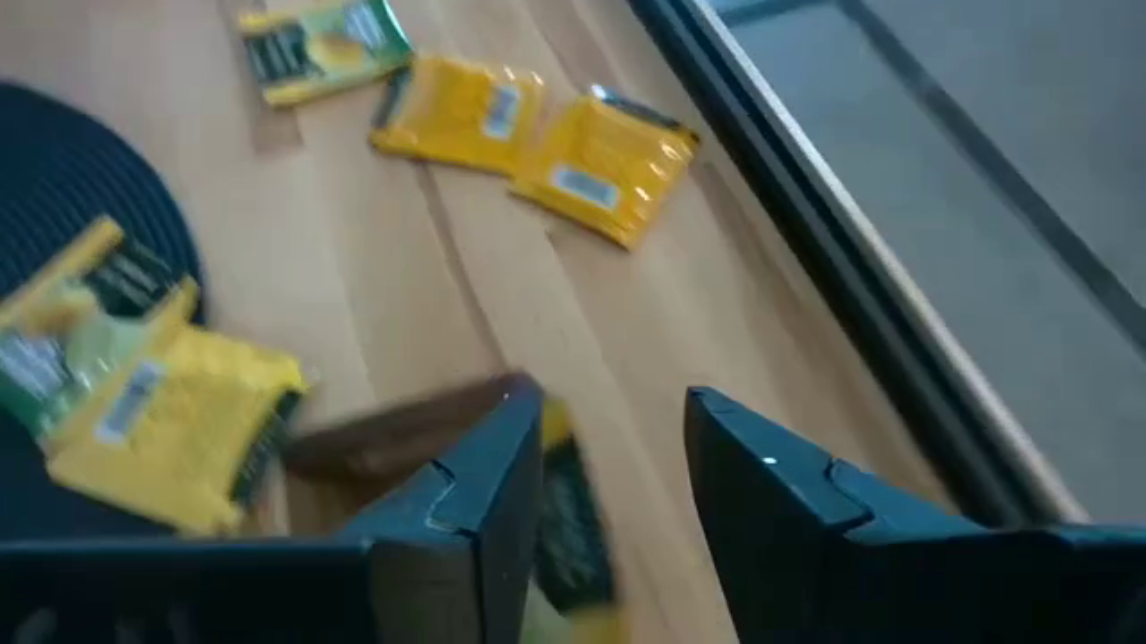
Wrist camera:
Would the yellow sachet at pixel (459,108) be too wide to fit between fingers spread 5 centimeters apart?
yes
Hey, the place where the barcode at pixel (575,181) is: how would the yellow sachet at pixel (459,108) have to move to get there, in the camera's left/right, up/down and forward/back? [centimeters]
right 5.5 centimeters, down 3.9 centimeters and back 1.7 centimeters
